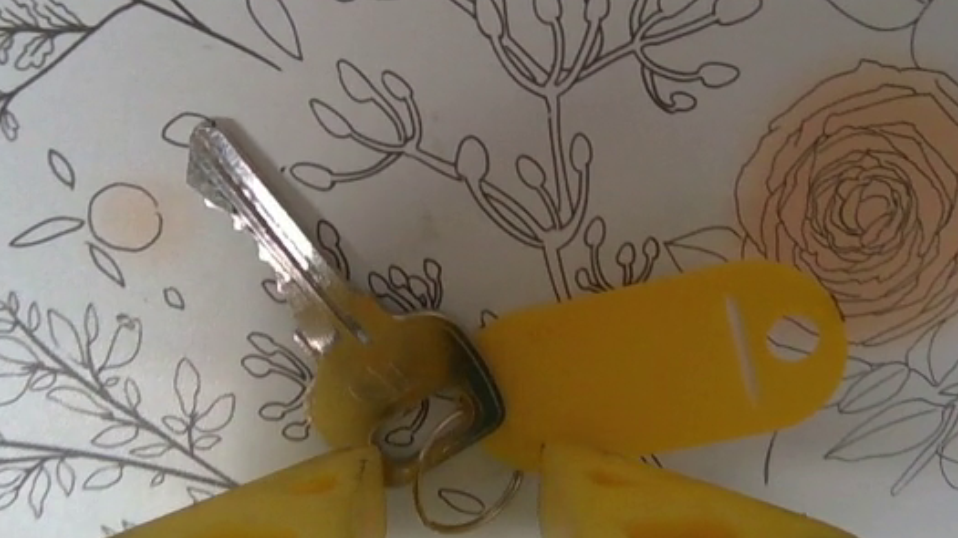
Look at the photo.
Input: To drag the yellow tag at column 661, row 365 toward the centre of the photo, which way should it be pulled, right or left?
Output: left
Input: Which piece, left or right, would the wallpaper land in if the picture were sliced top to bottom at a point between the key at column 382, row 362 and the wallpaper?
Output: right
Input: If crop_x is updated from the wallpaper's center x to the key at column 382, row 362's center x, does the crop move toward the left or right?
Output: left
